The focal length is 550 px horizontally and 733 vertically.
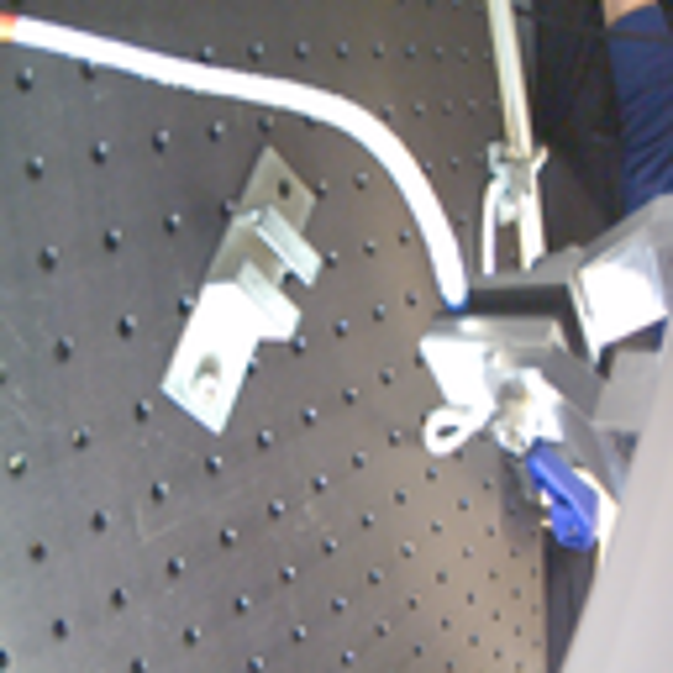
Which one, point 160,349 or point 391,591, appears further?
point 391,591

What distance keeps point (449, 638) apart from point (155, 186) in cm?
25.6

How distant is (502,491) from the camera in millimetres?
344

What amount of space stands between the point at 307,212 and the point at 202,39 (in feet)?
0.24

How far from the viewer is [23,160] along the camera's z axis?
0.556ft

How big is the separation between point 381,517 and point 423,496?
32 millimetres

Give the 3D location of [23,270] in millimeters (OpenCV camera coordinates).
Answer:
(-106, -17, 171)

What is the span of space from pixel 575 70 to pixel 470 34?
1.859 feet

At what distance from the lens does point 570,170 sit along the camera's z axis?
2.504ft

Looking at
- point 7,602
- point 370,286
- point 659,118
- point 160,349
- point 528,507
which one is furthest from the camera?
point 659,118

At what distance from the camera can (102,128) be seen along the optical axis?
0.19 m

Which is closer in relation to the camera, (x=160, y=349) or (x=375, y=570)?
(x=160, y=349)

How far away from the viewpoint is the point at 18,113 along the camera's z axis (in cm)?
16.8

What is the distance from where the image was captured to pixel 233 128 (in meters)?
0.22

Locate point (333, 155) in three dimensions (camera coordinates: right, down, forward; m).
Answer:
(0.001, -0.064, 0.255)

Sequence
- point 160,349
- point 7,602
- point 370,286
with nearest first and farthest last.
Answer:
point 7,602 → point 160,349 → point 370,286

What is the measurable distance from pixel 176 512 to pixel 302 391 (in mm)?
70

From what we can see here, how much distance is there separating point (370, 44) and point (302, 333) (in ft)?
0.39

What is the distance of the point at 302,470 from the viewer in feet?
0.81

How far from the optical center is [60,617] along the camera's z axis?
0.18m

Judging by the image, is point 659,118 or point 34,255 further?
point 659,118

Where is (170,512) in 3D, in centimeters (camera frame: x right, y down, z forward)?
(-6.3, 5.2, 20.6)

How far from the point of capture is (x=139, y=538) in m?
0.20
